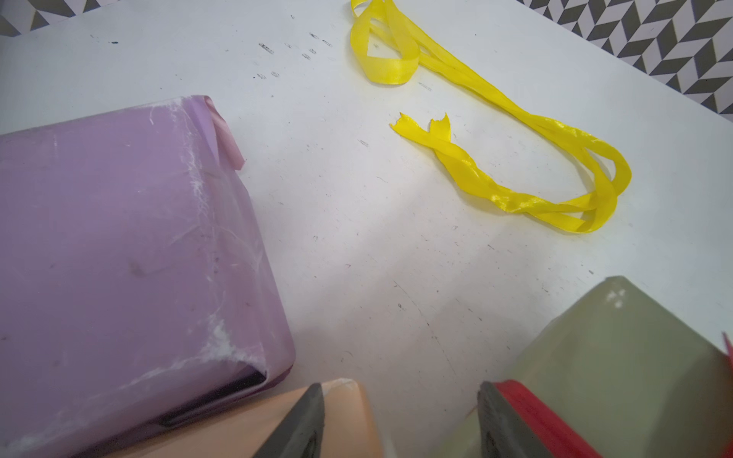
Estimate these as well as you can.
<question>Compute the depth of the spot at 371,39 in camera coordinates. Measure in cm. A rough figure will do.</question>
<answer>30 cm.</answer>
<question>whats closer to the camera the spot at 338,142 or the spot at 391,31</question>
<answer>The spot at 338,142.</answer>
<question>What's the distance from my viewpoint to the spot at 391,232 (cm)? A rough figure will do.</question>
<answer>20 cm.</answer>
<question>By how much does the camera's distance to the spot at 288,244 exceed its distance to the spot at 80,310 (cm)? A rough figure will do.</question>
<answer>10 cm.</answer>
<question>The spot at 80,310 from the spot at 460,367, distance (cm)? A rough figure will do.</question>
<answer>18 cm.</answer>
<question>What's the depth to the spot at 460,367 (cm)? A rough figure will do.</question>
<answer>16 cm.</answer>
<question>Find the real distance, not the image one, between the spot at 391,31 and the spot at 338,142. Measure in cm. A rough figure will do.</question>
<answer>16 cm.</answer>
